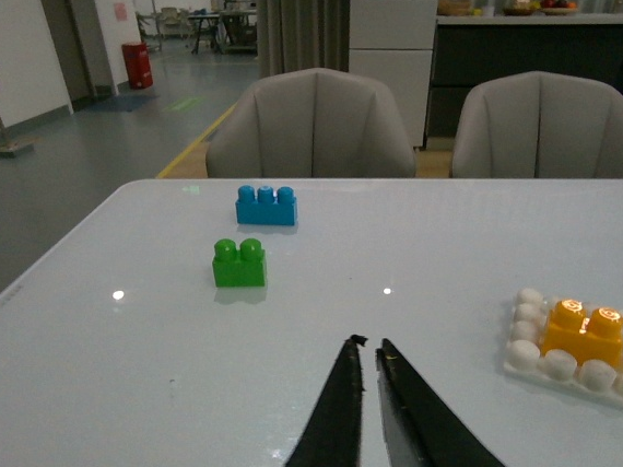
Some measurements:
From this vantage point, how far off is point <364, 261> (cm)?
About 61.9 cm

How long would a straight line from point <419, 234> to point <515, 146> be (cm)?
About 50.1 cm

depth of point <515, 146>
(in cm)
About 102.2 cm

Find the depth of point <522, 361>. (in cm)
About 41.5 cm

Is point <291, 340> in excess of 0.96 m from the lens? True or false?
False

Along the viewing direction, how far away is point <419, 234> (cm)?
About 68.7 cm

